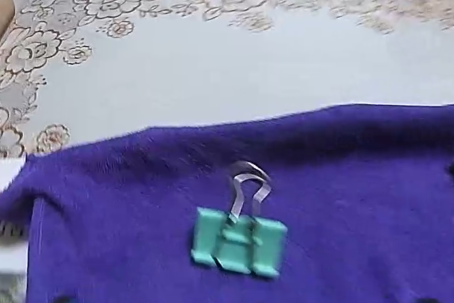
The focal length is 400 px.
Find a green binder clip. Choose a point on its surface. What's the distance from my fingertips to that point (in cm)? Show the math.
Where the fingertips would meet: pixel (245, 293), depth ≈ 13.1 cm
Green binder clip: pixel (236, 242), depth ≈ 18.9 cm
Forward = object depth - fingertip depth = 18.9 - 13.1 = 5.8 cm
Right of the fingertips ≈ -0.4 cm
Down from the fingertips ≈ -0.9 cm
Straight-line distance = sqrt(forward^2 + right^2 + down^2) = sqrt(5.8^2 + (-0.4)^2 + (-0.9)^2) = 5.9 cm
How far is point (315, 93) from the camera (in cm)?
27.4
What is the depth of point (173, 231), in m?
0.202
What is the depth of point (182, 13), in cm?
32.4
